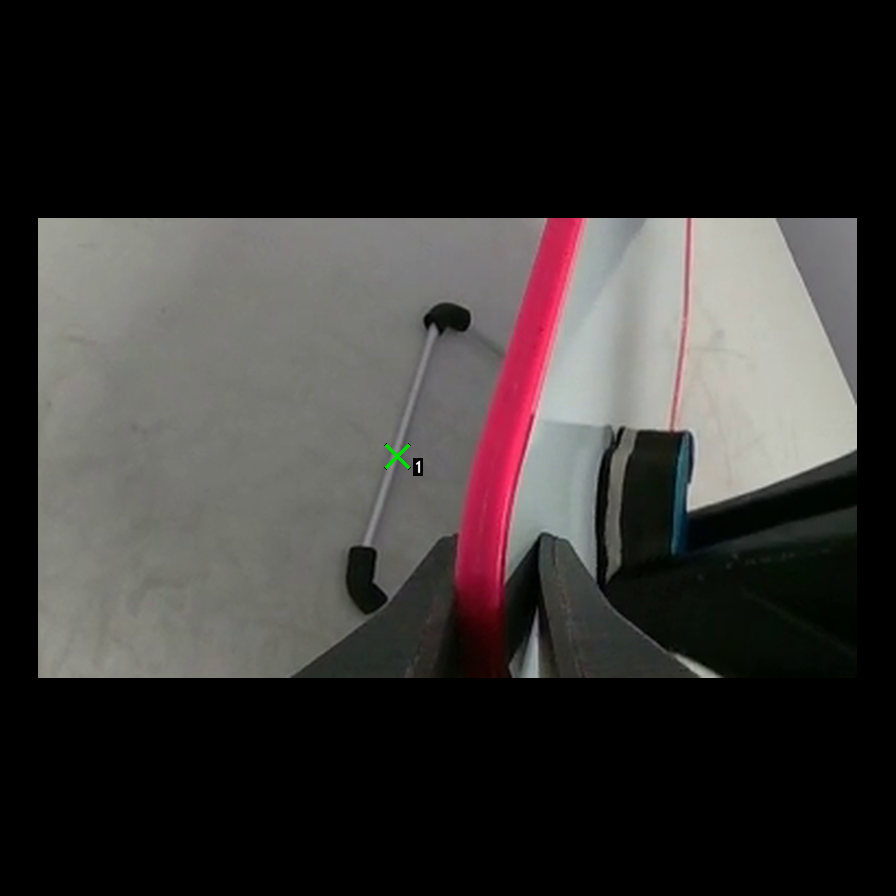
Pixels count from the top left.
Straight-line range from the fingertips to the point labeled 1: 224 millimetres.
